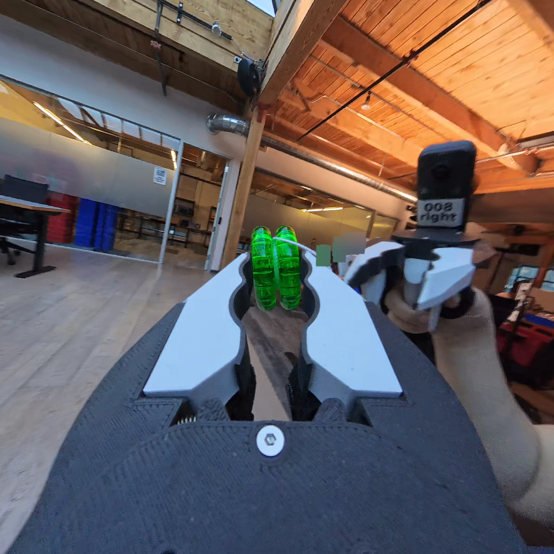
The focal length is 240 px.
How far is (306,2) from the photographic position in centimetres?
204.3

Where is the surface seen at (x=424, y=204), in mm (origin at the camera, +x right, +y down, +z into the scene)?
(154, -76, 245)

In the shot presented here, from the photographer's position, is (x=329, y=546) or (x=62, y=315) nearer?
(x=329, y=546)

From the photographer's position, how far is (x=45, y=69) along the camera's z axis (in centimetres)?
362.7

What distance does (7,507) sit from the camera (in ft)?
2.400

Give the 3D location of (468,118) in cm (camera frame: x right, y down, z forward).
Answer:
(279.2, -229.7, 341.5)

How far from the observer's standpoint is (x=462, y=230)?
240 millimetres

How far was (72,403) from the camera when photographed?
1.141 meters

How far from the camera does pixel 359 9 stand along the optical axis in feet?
7.890

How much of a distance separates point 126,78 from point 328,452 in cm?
573.7

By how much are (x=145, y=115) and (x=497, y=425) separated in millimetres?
5542

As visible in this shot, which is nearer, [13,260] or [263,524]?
[263,524]

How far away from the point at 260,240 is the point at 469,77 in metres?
4.339

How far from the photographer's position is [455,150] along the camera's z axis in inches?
8.02

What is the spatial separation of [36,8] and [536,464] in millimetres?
6407

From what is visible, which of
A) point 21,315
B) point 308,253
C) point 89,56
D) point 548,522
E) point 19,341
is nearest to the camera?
point 308,253

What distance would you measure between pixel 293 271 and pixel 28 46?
19.852ft

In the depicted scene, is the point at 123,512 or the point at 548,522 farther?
the point at 548,522

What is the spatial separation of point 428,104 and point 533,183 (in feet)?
9.334

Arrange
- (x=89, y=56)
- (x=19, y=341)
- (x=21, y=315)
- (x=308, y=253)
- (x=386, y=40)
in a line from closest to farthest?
(x=308, y=253), (x=19, y=341), (x=21, y=315), (x=386, y=40), (x=89, y=56)

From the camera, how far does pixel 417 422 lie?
0.057 m

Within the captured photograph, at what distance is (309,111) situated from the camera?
3.856 meters

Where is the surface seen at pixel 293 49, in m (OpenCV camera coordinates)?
(0.165, -2.310, 2.388)
